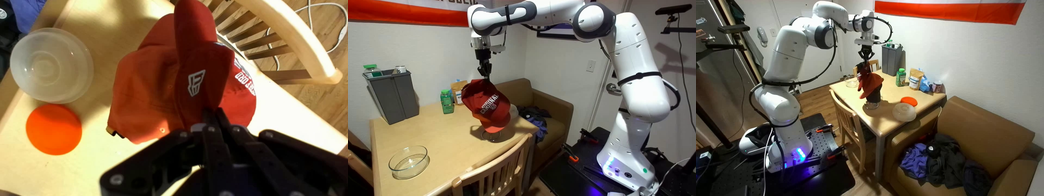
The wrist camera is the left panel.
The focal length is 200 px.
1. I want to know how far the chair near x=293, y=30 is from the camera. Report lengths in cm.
46 cm
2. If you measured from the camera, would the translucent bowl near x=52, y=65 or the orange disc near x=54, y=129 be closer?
the translucent bowl
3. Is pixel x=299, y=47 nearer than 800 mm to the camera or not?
yes
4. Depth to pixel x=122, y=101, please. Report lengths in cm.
29 cm
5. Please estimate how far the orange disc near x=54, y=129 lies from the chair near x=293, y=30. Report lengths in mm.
682 mm
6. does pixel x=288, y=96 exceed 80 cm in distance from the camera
no
